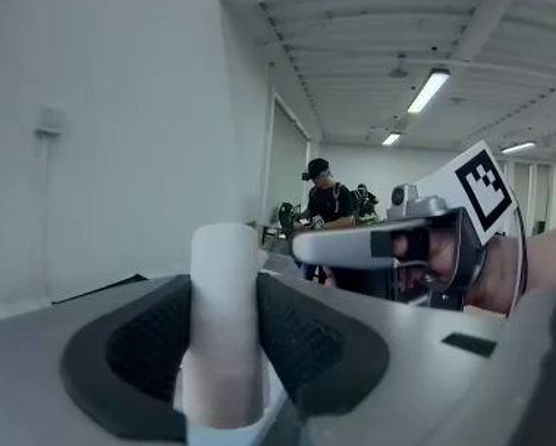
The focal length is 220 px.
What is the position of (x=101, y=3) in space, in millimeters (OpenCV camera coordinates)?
(-601, -786, 376)

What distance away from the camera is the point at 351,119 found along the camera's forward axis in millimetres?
4385

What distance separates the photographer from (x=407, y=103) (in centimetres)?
327.1

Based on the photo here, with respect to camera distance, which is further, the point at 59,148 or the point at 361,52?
the point at 361,52

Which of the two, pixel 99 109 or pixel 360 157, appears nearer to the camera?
pixel 99 109

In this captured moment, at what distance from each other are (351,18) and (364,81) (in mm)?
1320

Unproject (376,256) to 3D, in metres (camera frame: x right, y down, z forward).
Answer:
(0.073, 0.026, 0.171)

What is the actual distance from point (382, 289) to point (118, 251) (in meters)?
0.954

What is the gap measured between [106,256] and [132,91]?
70.5 centimetres

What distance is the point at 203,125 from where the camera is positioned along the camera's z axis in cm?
118.8

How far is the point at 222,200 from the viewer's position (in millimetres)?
1601

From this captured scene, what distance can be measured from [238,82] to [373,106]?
3.054 meters

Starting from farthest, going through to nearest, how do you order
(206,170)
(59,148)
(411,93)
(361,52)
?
(411,93) → (361,52) → (206,170) → (59,148)

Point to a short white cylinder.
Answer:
[228,326]

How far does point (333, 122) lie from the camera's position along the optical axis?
4705mm

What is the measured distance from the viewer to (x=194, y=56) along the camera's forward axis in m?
0.952

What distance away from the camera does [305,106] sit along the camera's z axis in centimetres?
373.0

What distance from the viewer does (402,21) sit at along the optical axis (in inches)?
57.58
